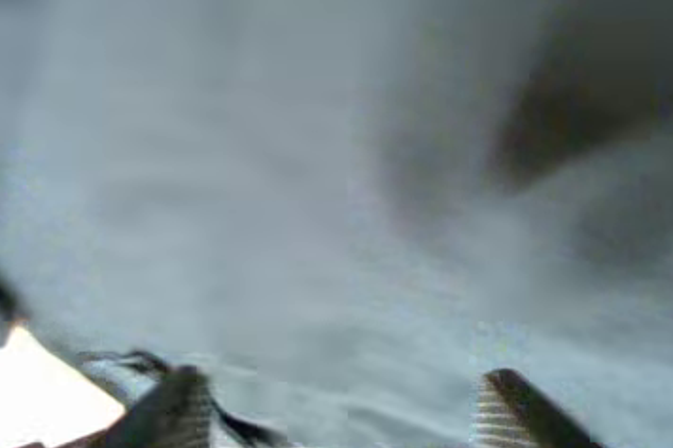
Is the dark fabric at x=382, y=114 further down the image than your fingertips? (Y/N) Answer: N
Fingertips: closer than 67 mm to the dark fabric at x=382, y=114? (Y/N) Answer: Y
